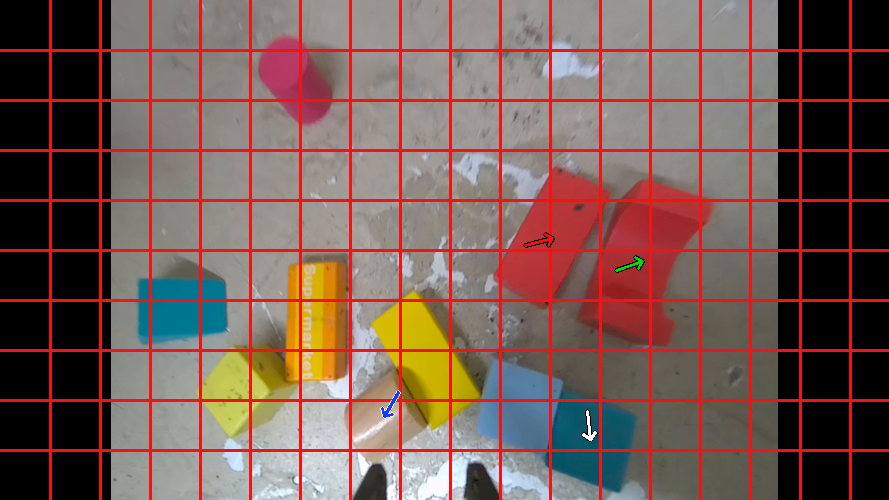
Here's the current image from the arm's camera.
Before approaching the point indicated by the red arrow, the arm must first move 6.3cm to the right and 3.3cm up.
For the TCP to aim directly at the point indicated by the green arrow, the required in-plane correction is 10.2cm to the right and 2.5cm up.
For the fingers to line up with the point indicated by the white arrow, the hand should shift 6.7cm to the right.
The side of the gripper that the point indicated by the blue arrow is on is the left.
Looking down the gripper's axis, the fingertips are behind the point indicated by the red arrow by 9.6cm.
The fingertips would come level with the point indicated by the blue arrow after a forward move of 5.4cm.
